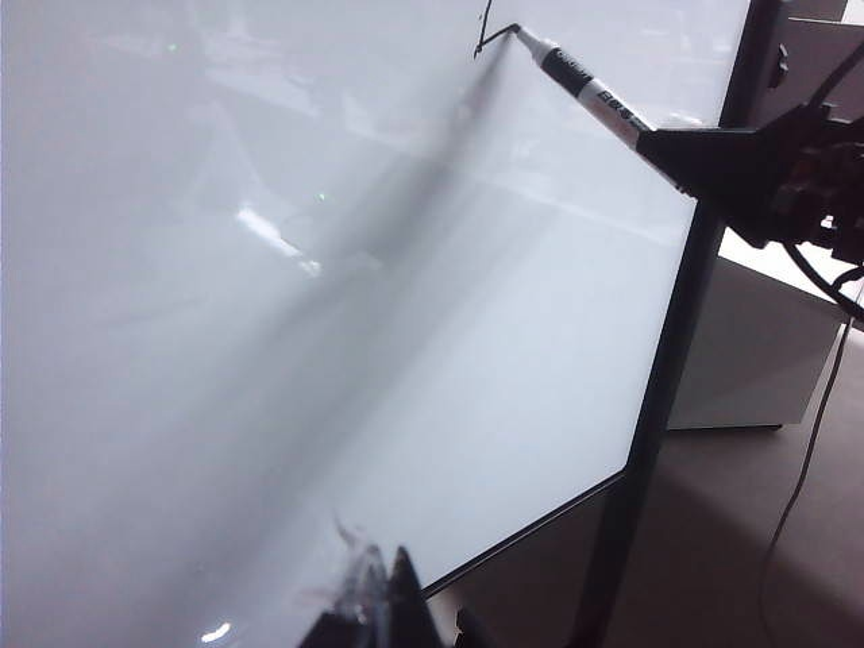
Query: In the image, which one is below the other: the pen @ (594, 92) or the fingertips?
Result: the fingertips
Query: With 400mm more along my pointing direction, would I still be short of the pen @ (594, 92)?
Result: no
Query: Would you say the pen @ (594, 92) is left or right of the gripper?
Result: right
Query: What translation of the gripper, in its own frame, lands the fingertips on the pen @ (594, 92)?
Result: right: 85mm; up: 30mm; forward: 275mm
